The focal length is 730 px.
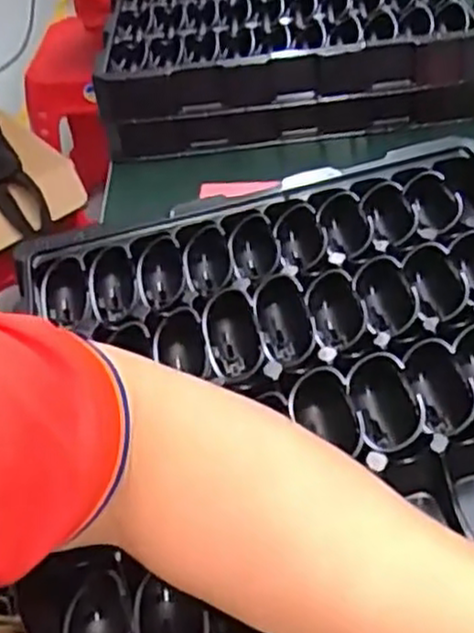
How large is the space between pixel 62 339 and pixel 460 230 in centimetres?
27.9

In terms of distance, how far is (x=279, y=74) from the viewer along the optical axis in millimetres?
575

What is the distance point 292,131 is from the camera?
610 millimetres

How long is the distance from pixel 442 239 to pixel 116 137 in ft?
0.959

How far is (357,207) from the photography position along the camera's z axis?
488mm

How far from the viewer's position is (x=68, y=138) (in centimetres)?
129.8

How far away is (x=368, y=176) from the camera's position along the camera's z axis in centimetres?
50.1

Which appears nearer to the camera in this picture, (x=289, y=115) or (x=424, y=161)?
(x=424, y=161)

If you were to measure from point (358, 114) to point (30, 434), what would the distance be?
44.4 centimetres

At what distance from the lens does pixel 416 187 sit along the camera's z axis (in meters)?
0.505

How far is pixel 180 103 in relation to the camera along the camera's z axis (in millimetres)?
583

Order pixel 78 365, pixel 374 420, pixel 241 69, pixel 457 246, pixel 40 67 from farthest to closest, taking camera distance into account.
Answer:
pixel 40 67 > pixel 241 69 > pixel 457 246 > pixel 374 420 > pixel 78 365

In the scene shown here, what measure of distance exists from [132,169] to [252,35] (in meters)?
0.153

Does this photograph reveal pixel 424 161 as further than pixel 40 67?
No

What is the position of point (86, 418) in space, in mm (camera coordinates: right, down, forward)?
(-54, 36, 272)

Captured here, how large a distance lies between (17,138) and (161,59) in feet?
1.454

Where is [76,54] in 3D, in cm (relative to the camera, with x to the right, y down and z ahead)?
(-26.0, -42.6, 117.7)

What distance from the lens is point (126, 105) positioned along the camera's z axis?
1.908ft

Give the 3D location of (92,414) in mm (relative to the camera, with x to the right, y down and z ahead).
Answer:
(-52, 35, 275)

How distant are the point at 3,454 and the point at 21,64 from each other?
3.827 ft

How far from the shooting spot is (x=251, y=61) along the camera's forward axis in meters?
0.582

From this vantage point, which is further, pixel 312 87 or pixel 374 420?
pixel 312 87

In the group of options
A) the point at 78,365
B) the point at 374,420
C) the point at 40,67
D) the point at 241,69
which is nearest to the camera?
the point at 78,365
